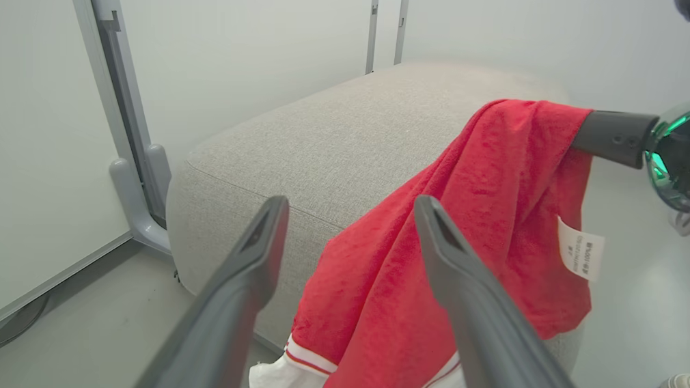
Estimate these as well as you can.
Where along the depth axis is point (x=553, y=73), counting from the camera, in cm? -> Maybe 110.5 cm.
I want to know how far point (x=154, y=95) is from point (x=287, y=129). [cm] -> That's roughly 36.5 cm.
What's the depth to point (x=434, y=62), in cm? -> Approximately 99.0 cm.
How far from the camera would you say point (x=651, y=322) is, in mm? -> Close to 628 mm.
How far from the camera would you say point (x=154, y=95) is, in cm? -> Its depth is about 68.4 cm.
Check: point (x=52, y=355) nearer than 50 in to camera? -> yes
